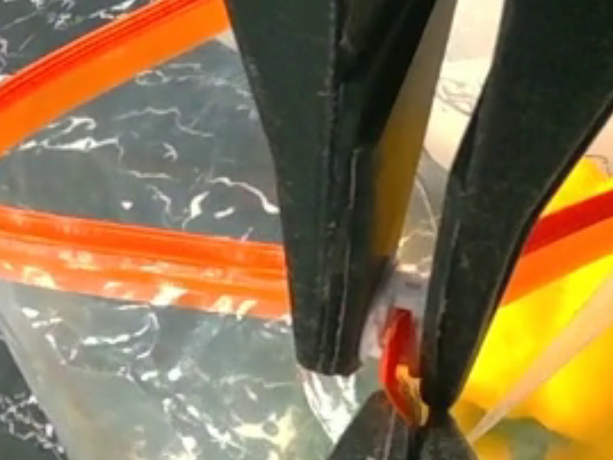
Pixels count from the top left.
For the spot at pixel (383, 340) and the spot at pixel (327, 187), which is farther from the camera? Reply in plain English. Farther: the spot at pixel (383, 340)
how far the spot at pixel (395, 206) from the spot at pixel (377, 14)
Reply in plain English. Approximately 2.9 centimeters.
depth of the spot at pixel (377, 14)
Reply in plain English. Around 10.6 centimeters.
